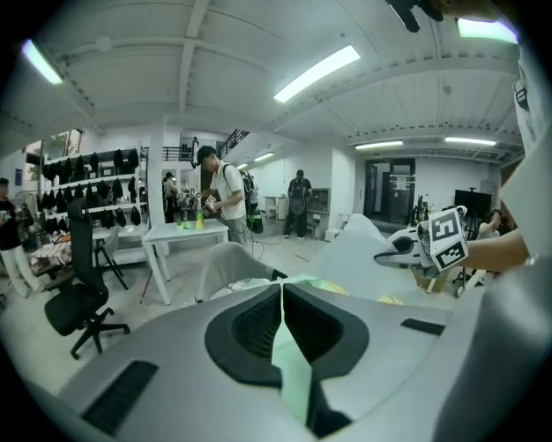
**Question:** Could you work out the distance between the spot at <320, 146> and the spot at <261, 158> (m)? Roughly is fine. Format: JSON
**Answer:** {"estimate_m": 2.27}

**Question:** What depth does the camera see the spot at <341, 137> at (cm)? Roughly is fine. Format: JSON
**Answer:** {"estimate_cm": 317}

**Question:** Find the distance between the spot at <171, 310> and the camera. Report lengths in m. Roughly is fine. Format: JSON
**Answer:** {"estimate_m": 1.01}

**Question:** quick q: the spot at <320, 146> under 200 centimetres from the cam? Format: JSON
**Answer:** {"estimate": false}

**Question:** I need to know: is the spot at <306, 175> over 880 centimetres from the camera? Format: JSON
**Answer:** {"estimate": false}

